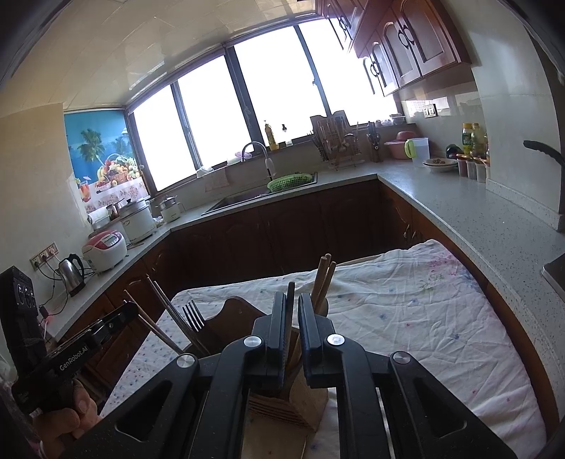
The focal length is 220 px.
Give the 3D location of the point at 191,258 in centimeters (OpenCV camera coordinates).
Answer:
(-70.4, 12.1, 150.4)

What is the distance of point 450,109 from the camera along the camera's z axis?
30.97 inches

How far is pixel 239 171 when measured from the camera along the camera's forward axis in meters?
1.713

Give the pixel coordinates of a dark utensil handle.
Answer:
[290, 318]

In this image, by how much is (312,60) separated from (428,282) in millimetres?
1942

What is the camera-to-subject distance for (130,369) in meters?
0.350

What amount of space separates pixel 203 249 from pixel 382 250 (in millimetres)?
1196

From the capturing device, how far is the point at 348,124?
1344 millimetres

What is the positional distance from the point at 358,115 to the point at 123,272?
205.2 cm

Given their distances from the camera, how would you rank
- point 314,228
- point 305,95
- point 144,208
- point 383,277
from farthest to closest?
point 305,95 > point 144,208 > point 314,228 > point 383,277

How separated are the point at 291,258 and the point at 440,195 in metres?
0.977

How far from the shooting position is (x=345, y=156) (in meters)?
1.401

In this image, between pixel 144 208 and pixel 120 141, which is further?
pixel 120 141

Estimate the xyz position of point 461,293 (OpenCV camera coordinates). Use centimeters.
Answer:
(32.7, 9.6, 30.3)

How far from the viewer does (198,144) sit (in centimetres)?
185.9

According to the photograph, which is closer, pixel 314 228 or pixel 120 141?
pixel 314 228

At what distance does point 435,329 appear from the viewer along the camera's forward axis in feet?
0.886

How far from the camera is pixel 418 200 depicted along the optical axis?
0.602 m

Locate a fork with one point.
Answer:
(192, 314)
